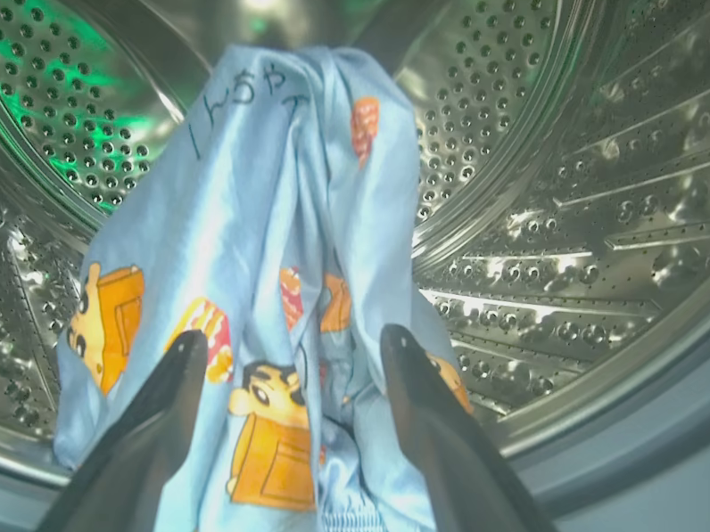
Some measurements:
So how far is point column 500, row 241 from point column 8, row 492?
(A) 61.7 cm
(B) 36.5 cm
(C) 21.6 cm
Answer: (B) 36.5 cm
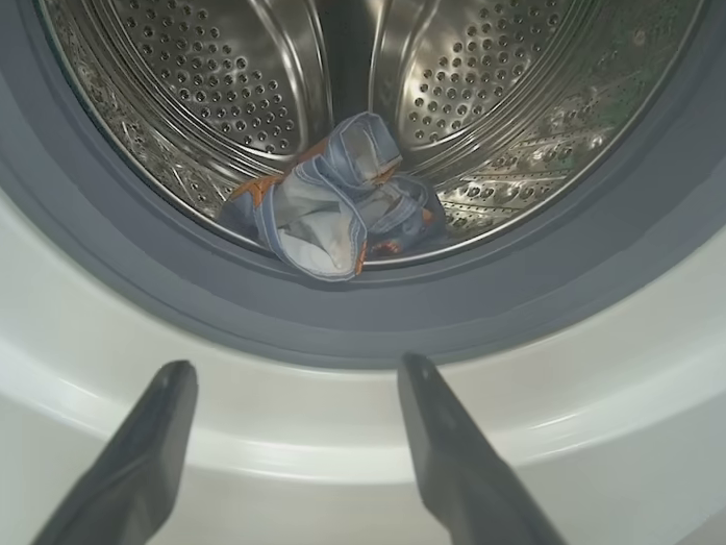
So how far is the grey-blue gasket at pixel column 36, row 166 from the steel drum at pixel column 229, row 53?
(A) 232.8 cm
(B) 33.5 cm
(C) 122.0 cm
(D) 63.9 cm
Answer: (B) 33.5 cm
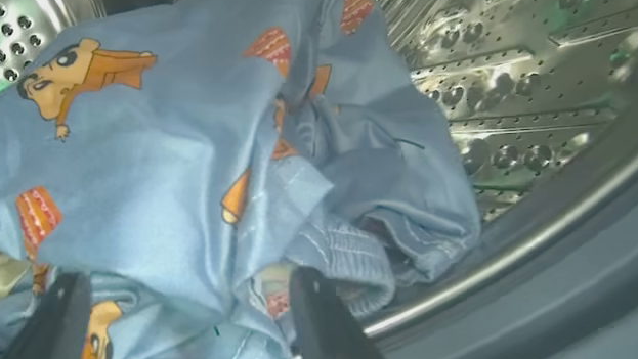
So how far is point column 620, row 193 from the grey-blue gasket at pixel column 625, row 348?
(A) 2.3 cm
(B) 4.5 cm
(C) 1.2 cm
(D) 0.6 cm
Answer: (B) 4.5 cm
